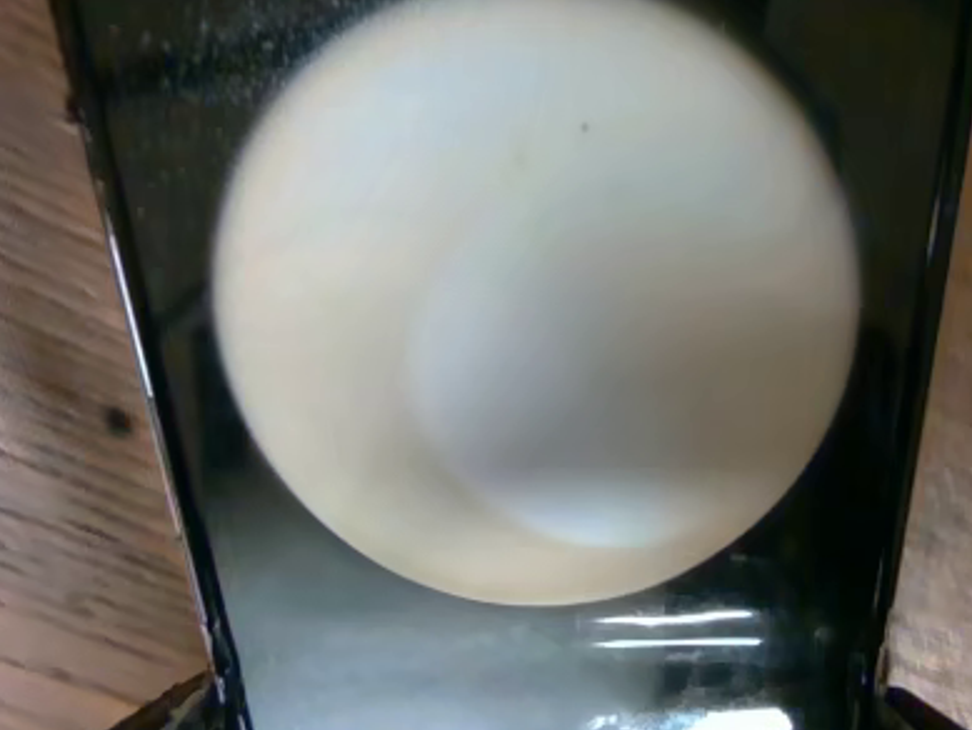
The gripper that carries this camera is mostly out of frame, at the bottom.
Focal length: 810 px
Question: Find the distance between the phone located at 433,708 and the camera. In centimeters, please. A rough figure will do.
Answer: ~9 centimeters

Question: Does the phone located at 433,708 appear on the right-hand side relative to the gripper? Return a boolean.
Answer: false

